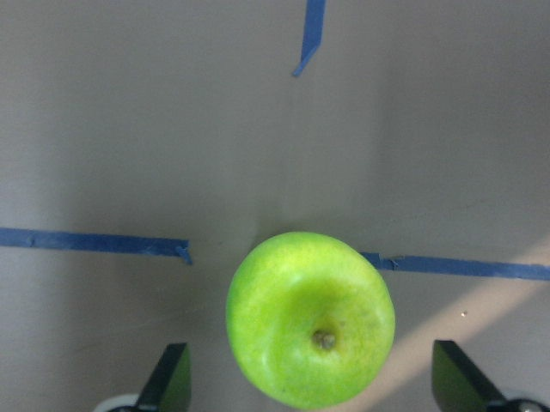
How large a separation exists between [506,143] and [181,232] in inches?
7.69

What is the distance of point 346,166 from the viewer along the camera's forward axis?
0.225 metres

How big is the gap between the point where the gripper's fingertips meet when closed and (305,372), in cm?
1.4

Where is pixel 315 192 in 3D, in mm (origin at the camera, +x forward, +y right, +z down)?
(225, 22, -8)

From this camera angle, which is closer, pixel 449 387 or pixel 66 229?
pixel 449 387

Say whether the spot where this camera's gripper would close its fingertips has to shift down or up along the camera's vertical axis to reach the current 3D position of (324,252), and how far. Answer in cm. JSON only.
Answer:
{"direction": "up", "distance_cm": 3.8}

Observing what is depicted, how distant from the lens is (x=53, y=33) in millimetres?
198

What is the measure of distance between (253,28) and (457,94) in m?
0.121

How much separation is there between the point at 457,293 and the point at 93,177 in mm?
221

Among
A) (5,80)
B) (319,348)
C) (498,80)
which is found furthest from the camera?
(498,80)

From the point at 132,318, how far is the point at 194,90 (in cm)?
12.9

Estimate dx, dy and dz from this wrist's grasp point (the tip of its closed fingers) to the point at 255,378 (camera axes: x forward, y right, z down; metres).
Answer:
(0.009, -0.022, 0.015)

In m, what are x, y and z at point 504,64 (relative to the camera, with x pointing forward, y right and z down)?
(0.228, 0.131, -0.082)

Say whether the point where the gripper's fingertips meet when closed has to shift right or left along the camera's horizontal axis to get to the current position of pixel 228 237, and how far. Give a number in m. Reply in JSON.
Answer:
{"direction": "left", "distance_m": 0.040}

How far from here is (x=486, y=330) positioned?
0.250 m

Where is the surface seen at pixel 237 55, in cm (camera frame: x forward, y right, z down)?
(21.0, -2.1, -8.0)

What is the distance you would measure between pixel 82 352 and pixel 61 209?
8.0 cm

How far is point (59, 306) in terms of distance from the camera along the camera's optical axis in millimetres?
216

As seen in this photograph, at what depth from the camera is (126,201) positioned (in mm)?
213

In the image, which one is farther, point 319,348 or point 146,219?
point 146,219

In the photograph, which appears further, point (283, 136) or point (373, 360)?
point (283, 136)

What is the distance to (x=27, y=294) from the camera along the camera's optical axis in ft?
0.700

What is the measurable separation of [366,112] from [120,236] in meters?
0.151

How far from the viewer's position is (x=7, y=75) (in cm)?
19.8

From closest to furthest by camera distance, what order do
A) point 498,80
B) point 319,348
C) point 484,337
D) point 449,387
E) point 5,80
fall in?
1. point 449,387
2. point 319,348
3. point 5,80
4. point 498,80
5. point 484,337

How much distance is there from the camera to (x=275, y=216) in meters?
0.224

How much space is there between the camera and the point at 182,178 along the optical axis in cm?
21.5
